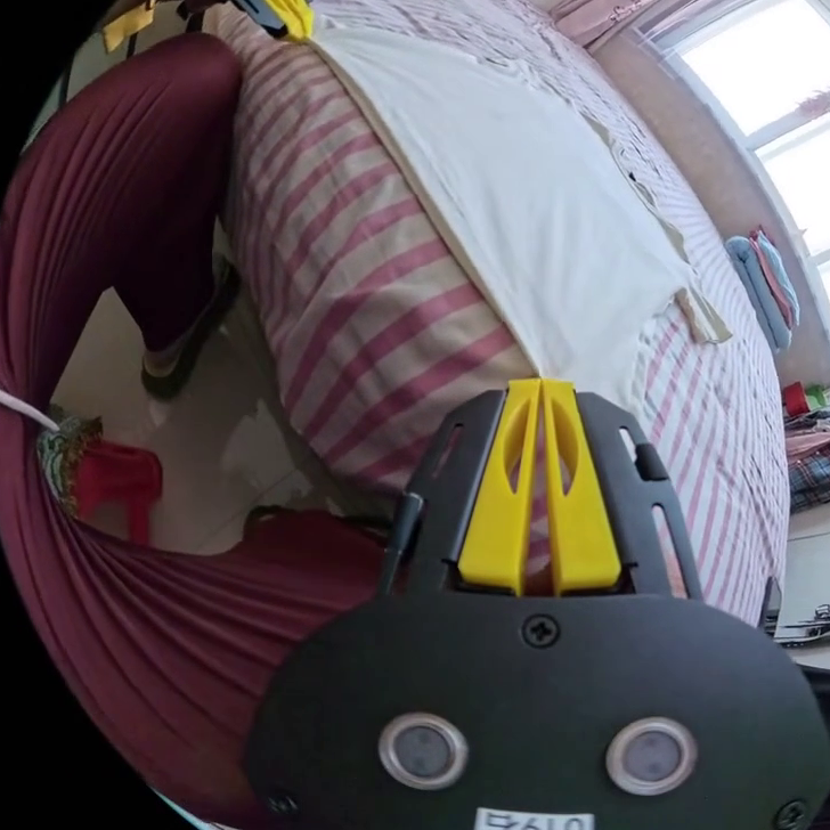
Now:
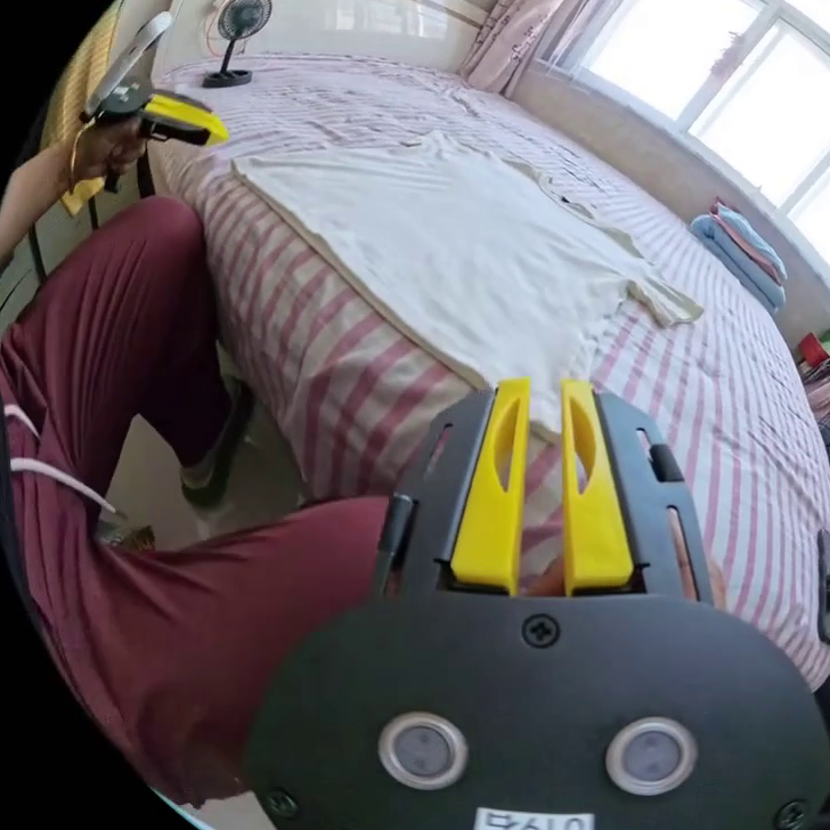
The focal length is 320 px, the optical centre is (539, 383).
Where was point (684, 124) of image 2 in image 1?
[753, 144]
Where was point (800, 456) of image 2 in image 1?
[772, 504]
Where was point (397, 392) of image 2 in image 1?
[445, 351]
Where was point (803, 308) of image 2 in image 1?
[800, 356]
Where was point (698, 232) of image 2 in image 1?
[732, 251]
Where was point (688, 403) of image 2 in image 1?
[704, 429]
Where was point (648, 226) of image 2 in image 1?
[694, 230]
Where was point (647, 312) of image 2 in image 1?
[686, 323]
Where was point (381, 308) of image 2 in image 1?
[448, 237]
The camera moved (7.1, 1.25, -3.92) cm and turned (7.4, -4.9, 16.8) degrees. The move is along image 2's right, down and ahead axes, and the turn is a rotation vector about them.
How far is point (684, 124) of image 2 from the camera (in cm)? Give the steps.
Same point in image 1: (753, 144)
Lens distortion: too large to triangulate
Estimated depth: about 162.1 cm
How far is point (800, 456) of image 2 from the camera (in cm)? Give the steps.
Same point in image 1: (772, 504)
Lens distortion: too large to triangulate
Estimated depth: about 51.7 cm
